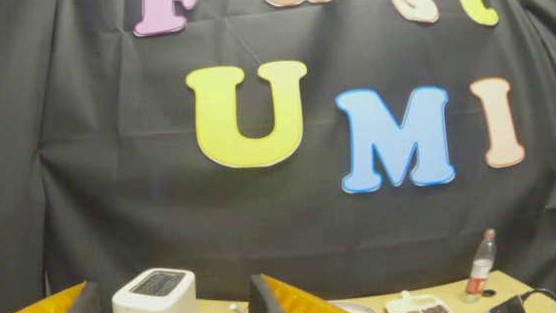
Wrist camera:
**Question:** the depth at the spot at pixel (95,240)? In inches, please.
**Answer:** 33.3

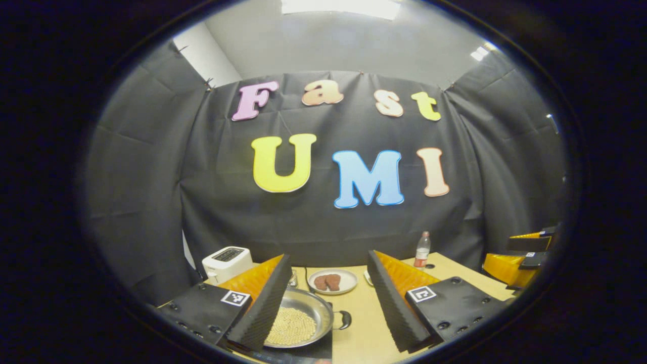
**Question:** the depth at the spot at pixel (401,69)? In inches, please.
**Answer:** 59.5

